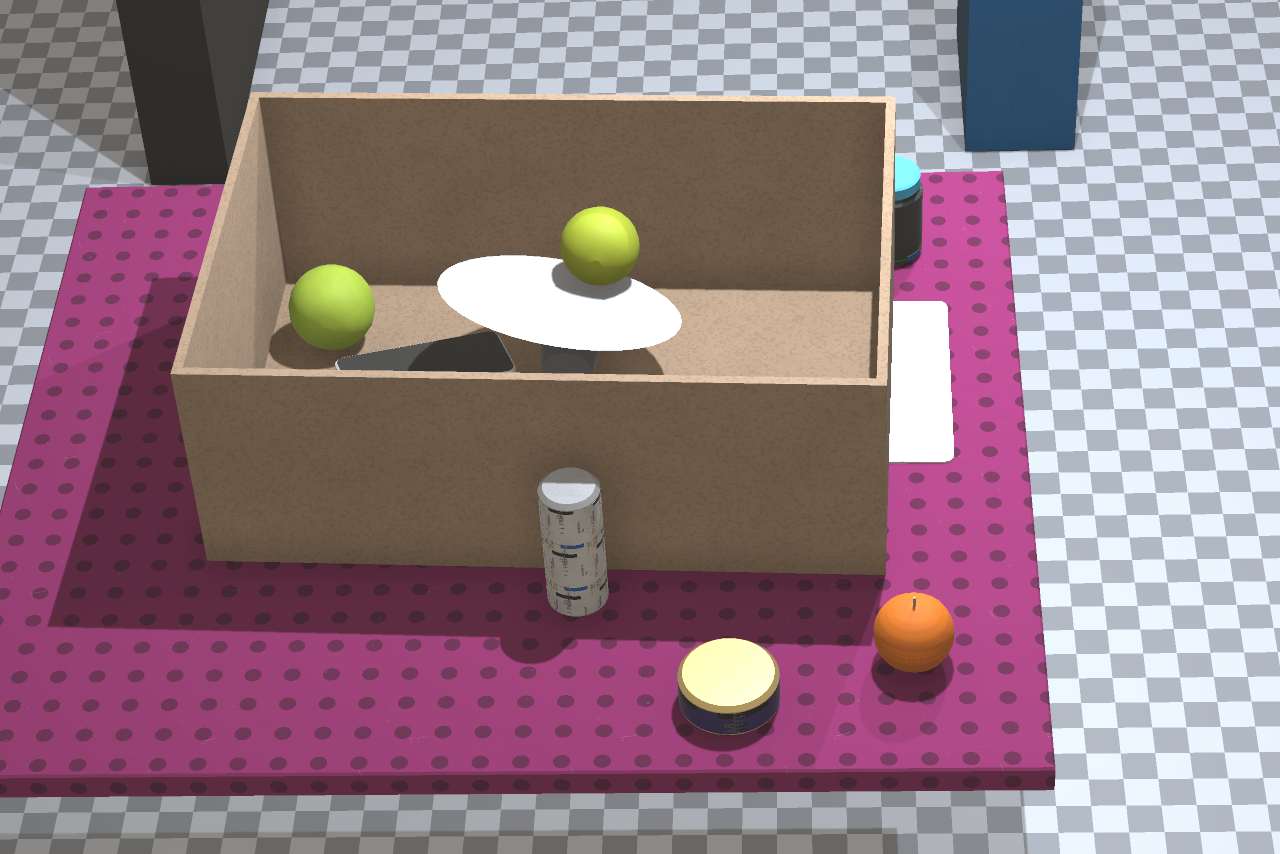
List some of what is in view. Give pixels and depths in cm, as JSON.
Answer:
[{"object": "can", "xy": [728, 686], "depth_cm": 258.1}]

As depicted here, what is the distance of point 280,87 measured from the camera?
14.440 ft

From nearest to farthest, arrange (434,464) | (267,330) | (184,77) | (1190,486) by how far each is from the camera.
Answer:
(434,464), (267,330), (1190,486), (184,77)

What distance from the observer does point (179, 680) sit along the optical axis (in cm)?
266.4

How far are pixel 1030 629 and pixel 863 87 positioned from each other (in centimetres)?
179.4

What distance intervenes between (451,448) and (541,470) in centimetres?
7.9

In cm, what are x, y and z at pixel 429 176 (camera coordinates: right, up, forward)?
(-19.9, 23.7, 295.9)

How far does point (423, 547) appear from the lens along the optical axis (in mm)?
2739

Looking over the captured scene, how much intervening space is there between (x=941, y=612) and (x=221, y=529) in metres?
0.638

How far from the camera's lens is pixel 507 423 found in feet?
8.635

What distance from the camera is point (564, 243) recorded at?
2.887 meters

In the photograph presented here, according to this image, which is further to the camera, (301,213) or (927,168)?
(927,168)

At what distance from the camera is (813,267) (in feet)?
9.832

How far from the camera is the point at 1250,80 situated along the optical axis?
14.122 ft

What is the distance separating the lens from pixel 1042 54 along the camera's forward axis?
410.0cm

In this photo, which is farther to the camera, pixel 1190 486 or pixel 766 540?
pixel 1190 486

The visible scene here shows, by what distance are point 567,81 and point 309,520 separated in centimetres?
175.6

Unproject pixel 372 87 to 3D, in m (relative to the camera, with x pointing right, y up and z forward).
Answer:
(-0.376, 0.477, 4.391)
